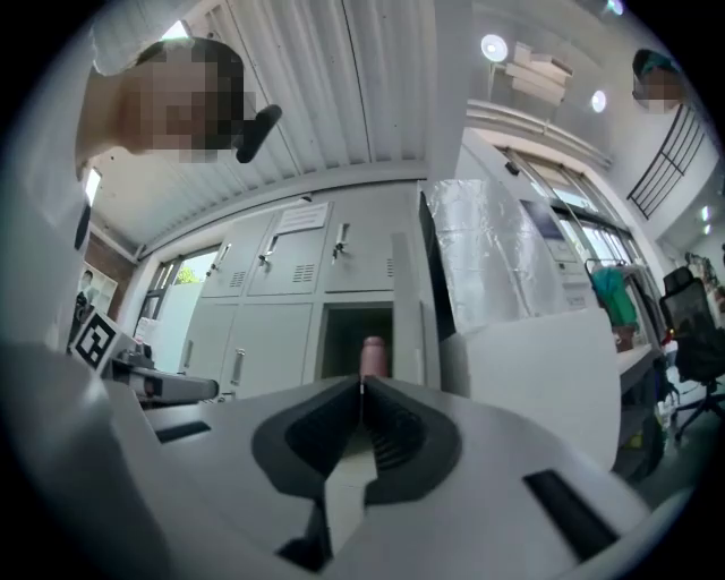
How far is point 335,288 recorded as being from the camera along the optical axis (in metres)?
0.472

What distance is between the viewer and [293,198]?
1.502m

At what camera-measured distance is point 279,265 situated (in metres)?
0.549

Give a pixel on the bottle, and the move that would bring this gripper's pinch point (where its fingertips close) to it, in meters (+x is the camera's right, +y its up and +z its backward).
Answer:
[372, 354], offset (0.028, -0.127, -0.357)

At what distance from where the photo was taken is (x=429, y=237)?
554mm

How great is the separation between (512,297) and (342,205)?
2.195 ft

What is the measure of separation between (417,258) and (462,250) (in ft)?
0.515

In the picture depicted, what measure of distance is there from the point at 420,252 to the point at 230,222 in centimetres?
218.6

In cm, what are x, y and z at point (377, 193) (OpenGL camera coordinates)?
(5.3, 40.0, -64.3)

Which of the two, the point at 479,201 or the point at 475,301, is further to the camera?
the point at 479,201

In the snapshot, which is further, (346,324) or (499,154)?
(499,154)

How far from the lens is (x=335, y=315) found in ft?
1.632

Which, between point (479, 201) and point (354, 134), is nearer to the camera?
point (479, 201)

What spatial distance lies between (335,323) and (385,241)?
297 millimetres

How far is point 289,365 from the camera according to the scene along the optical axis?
1.303 feet

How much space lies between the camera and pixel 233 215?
5.297ft

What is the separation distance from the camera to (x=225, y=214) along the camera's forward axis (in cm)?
161.9

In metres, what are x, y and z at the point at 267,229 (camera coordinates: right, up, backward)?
(-0.418, 0.264, -0.655)
